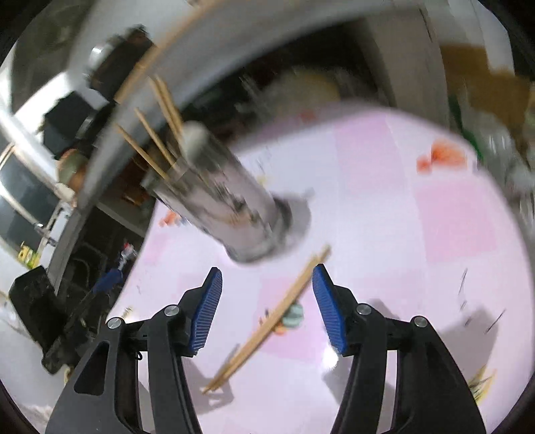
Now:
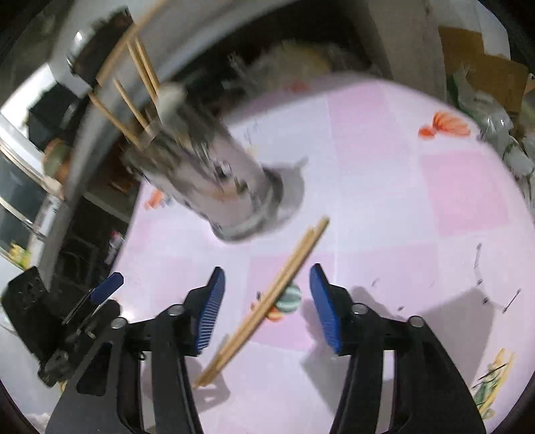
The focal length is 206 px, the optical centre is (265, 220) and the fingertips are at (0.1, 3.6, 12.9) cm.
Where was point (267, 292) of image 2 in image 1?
[274, 309]
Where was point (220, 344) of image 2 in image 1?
[230, 353]
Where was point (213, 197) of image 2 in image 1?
[229, 224]
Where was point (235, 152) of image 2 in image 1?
[249, 186]
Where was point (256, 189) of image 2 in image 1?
[266, 218]
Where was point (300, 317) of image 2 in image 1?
[303, 332]
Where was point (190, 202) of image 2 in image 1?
[207, 228]
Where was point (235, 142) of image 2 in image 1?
[249, 175]
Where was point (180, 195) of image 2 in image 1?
[198, 222]
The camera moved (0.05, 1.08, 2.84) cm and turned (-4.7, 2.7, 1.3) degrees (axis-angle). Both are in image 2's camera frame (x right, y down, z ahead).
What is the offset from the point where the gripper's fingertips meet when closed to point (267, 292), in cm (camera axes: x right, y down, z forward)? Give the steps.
In image 1: (274, 309)
Lens distortion: small
Corrected for the turn = (274, 309) rotated by (4.7, -2.7, -1.3) degrees = (266, 289)
Disparity in y = 289 - 292 = -3 px, too small to triangulate
Depth by eye ~ 19.7 cm
Right of the camera ~ 0.3 cm
Down from the camera ~ 7.2 cm
From the fingertips = (right, down, depth) - fingertips = (0.3, 7.2, 19.7) - (0.1, 3.6, 12.9) = (0.2, 3.6, 6.8) cm
Would the fingertips close on that exact spot? no
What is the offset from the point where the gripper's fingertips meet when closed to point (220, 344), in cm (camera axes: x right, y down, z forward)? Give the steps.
In image 1: (230, 353)
Lens distortion: too large to triangulate
Depth by eye ~ 19.6 cm
Right of the camera ~ -4.9 cm
Down from the camera ~ 13.8 cm
From the fingertips = (right, down, depth) - fingertips = (-4.9, 13.8, 19.6) - (0.1, 3.6, 12.9) = (-5.0, 10.2, 6.7) cm
Would the fingertips close on that exact spot? no
